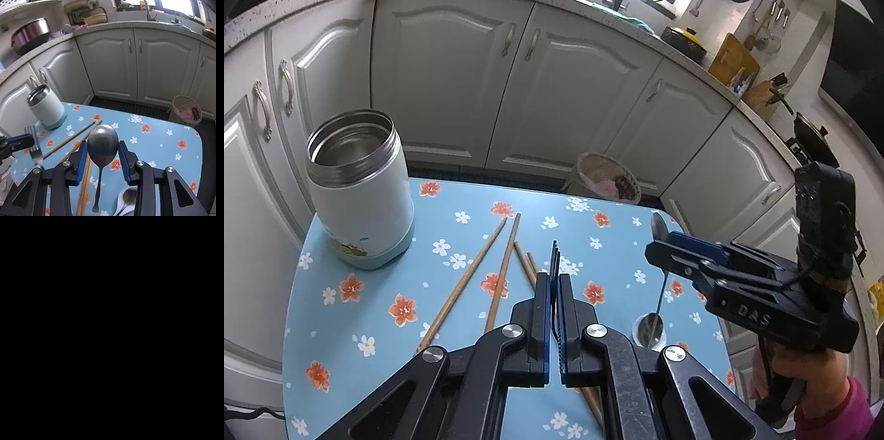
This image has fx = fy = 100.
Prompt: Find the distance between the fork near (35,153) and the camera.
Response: 12.3 centimeters

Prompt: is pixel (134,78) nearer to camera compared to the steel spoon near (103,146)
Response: nope

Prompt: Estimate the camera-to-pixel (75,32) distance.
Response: 60.1 centimeters

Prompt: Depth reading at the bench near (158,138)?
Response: 23.6 centimeters

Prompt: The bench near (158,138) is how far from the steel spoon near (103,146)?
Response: 18.7 centimeters

